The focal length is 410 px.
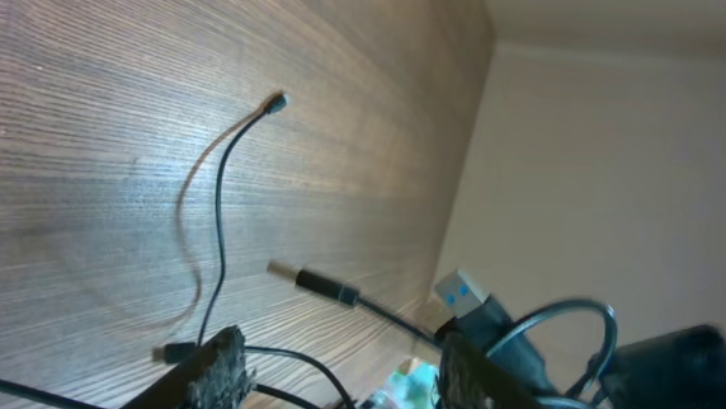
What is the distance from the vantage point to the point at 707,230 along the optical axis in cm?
79.0

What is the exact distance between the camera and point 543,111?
91.1 cm

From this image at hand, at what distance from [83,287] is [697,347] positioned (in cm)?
32.3

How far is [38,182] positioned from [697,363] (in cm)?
33.0

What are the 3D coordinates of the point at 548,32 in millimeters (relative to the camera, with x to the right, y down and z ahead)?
(378, -351, 846)

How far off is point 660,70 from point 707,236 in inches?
13.13

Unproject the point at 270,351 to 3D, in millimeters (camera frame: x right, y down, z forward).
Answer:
(-96, 152, 423)

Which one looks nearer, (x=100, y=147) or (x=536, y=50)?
(x=100, y=147)

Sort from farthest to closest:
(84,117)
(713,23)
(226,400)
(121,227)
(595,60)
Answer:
(595,60) → (713,23) → (121,227) → (84,117) → (226,400)

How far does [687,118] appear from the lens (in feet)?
2.649

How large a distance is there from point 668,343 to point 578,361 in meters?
0.766

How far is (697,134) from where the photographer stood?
80.1 cm

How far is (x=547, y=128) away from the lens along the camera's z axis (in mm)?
906

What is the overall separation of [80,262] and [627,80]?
97.8 centimetres

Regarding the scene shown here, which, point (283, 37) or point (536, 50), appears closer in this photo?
point (283, 37)

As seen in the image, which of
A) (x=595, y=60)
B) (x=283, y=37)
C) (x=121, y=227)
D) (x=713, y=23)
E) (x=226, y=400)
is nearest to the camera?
(x=226, y=400)

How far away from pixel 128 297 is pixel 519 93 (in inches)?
35.31

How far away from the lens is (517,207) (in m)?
0.930

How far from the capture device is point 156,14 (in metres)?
0.224

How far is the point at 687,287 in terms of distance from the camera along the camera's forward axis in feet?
2.623

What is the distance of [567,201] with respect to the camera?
0.886 meters

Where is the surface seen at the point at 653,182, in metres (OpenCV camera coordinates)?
(0.572, -0.044, 0.826)

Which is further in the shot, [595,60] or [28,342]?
[595,60]
